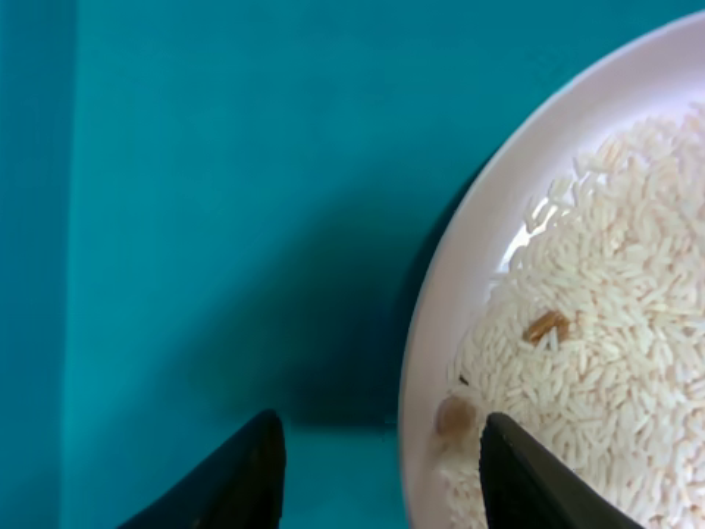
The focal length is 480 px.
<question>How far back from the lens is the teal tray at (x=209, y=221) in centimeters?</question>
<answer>Close to 13.1 centimeters.</answer>
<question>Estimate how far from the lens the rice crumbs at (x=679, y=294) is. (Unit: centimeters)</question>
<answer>Looks like 11.0 centimeters.</answer>
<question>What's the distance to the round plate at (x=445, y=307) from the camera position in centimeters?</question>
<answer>Approximately 11.4 centimeters.</answer>
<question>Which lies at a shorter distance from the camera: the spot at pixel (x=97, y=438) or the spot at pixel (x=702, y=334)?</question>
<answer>The spot at pixel (x=702, y=334) is closer to the camera.</answer>
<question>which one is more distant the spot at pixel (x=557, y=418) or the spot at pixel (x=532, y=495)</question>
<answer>The spot at pixel (x=557, y=418) is the more distant one.</answer>
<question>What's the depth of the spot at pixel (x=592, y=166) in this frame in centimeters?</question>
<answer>11.4 centimeters.</answer>
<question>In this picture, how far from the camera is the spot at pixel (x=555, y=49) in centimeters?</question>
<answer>Roughly 12.2 centimeters from the viewpoint.</answer>
